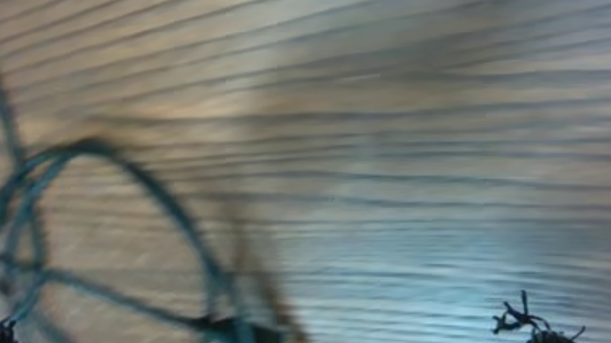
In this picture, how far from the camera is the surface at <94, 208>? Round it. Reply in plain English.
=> Looking through the camera, the surface at <94, 208> is about 22 centimetres away.
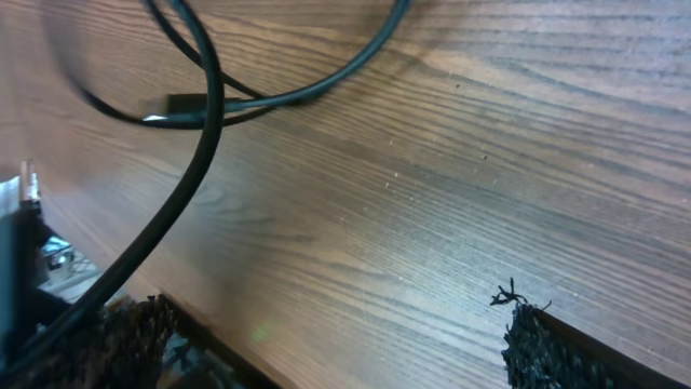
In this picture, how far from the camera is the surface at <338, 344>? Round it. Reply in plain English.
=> Looking through the camera, the surface at <338, 344> is about 32 centimetres away.
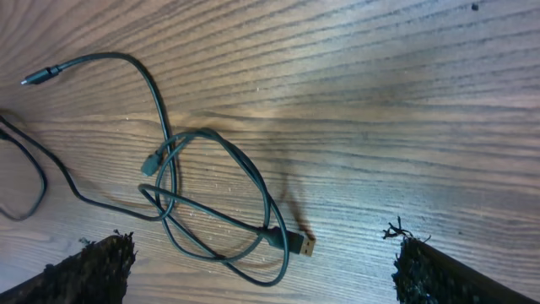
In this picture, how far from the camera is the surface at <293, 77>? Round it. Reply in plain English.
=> Looking through the camera, the surface at <293, 77> is about 18 centimetres away.
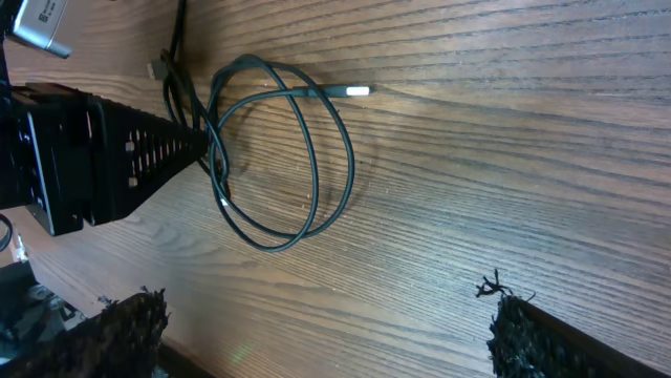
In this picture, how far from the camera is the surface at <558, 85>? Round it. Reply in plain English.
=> Looking through the camera, the surface at <558, 85> is about 16 centimetres away.
